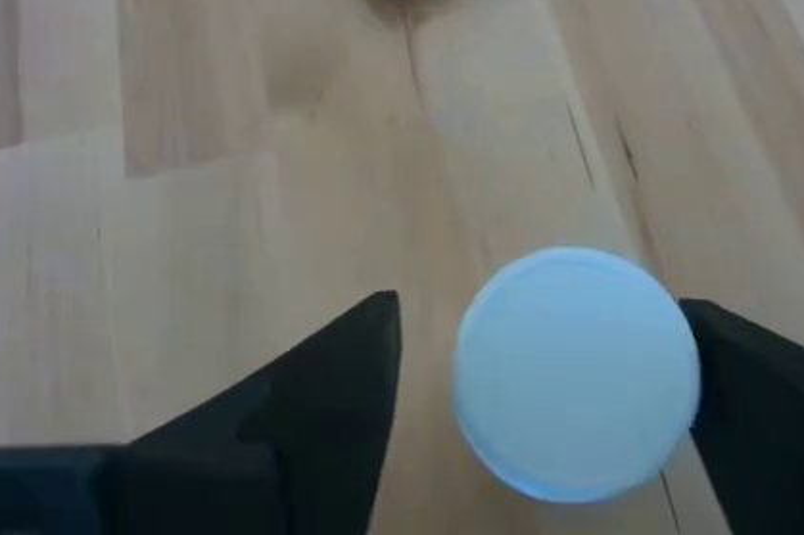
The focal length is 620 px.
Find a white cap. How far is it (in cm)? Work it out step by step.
Location: (576, 369)
Endpoints: (575, 248), (575, 503)
Size in the image = 503 - 248 = 255 px
Actual size ≈ 4.5 cm
Distance = focal length · actual size / size in the image = 620 · 4.5 / 255 = 10.9 cm
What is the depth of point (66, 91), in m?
0.213
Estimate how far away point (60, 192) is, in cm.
19.9
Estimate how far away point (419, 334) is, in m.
0.179
